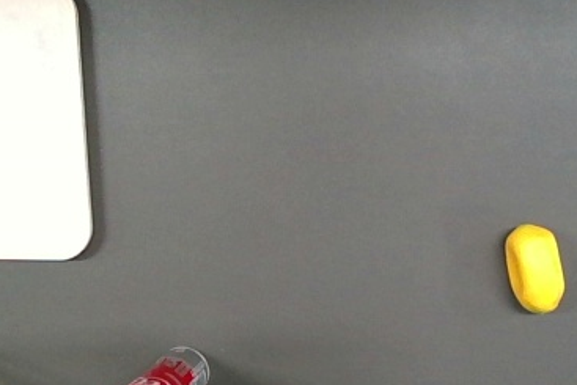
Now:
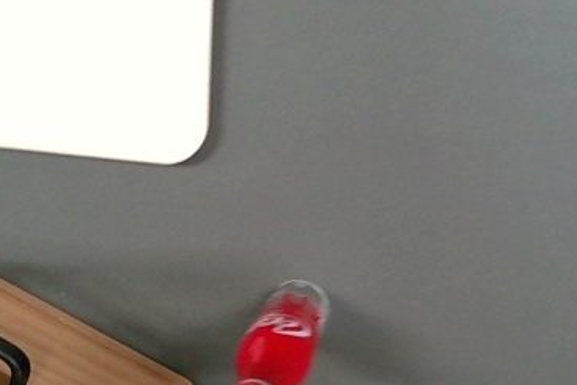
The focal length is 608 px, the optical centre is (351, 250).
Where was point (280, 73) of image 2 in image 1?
[146, 179]
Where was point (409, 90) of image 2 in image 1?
[250, 183]
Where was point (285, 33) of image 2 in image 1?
[146, 148]
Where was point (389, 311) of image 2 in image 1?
[260, 367]
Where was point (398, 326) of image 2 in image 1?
[269, 378]
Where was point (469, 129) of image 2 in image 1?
[303, 209]
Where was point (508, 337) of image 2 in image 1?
[363, 380]
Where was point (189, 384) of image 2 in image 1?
out of view
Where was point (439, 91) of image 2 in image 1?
[274, 181]
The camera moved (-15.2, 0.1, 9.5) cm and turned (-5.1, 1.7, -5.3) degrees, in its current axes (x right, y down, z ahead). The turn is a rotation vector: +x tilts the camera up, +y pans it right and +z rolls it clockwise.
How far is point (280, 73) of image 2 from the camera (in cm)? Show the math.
Same point in image 1: (146, 179)
Lens distortion: small
With the camera's turn undone = (146, 179) rotated by (5.1, -1.7, 5.3) degrees = (132, 102)
Disparity in x = 132 - 280 = -148 px
Pixels from centre = 132 - 351 = -219 px
Depth = (focal length × move right - pixels from centre × move ahead) / disparity = (608 × (-15.2) - (-219) × 9.5) / (-148) = (-9241.6 - (-2080.5)) / (-148) = -7161.1 / (-148) = 48.4 cm
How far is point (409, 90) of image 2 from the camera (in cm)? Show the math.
Same point in image 1: (250, 183)
Lens distortion: small
With the camera's turn undone = (250, 183) rotated by (5.1, -1.7, 5.3) degrees = (239, 117)
Disparity in x = 239 - 409 = -170 px
Pixels from centre = 239 - 351 = -112 px
Depth = (focal length × move right - pixels from centre × move ahead) / disparity = (608 × (-15.2) - (-112) × 9.5) / (-170) = (-9241.6 - (-1064)) / (-170) = -8177.6 / (-170) = 48.1 cm
